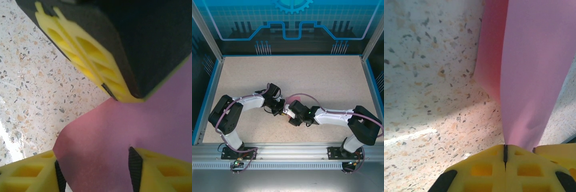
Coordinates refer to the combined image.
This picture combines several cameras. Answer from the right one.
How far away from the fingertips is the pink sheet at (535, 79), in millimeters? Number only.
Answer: 57
